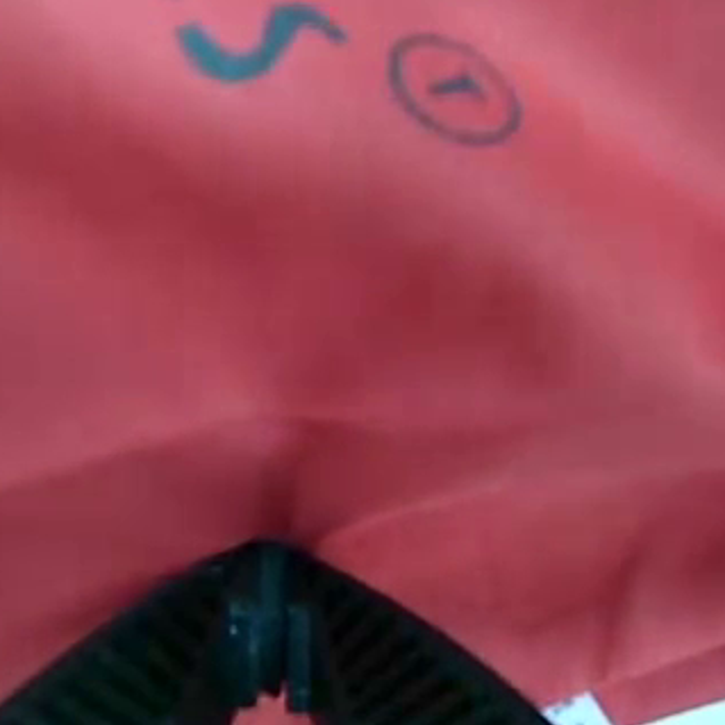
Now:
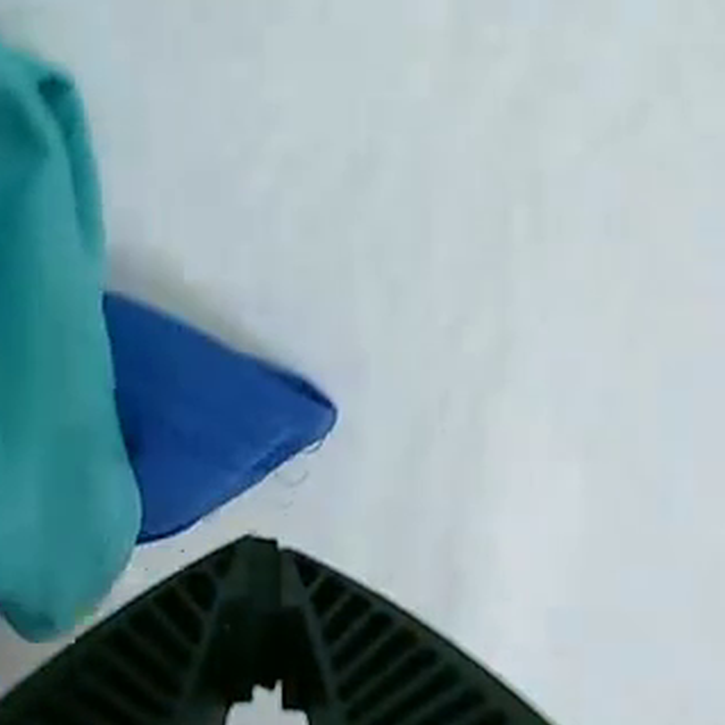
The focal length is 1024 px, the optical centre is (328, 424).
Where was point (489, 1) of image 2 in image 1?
out of view
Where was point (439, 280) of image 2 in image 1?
out of view
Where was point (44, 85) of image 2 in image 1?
out of view
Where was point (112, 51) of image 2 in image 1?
out of view
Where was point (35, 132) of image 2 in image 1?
out of view
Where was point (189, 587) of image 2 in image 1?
on the gripper
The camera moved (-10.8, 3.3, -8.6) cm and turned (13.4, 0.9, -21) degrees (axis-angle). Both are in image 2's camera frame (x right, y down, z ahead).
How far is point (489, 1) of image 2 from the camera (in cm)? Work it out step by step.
Same point in image 1: out of view, so can't triangulate
Estimated depth ≈ 18.0 cm
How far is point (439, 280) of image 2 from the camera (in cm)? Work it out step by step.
Same point in image 1: out of view, so can't triangulate
Estimated depth ≈ 19.2 cm
